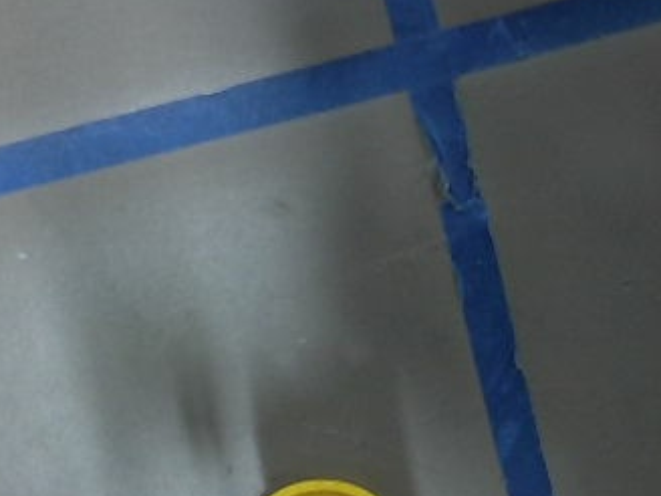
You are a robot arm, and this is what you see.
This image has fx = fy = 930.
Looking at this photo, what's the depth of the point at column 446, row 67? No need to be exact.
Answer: 205 millimetres
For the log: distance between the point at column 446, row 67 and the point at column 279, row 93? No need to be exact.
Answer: 37 millimetres
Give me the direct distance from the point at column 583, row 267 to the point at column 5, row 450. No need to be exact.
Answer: 136 millimetres
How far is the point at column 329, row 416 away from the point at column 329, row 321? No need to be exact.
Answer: 22 millimetres
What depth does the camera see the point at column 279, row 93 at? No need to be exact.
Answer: 205 millimetres
